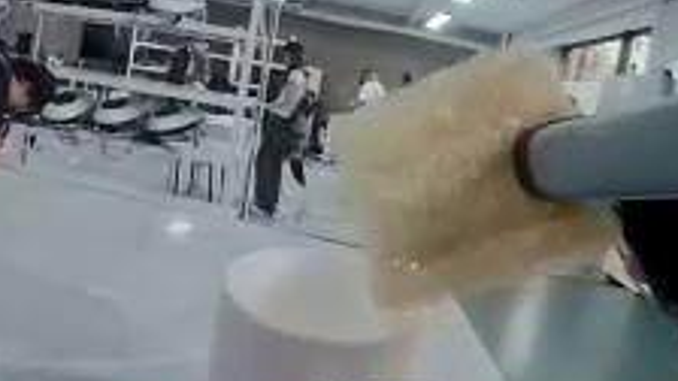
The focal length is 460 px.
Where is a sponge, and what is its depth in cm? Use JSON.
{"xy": [446, 219], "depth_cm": 14.5}
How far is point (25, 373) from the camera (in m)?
0.200
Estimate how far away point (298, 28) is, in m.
4.246
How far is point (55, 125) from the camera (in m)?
2.615
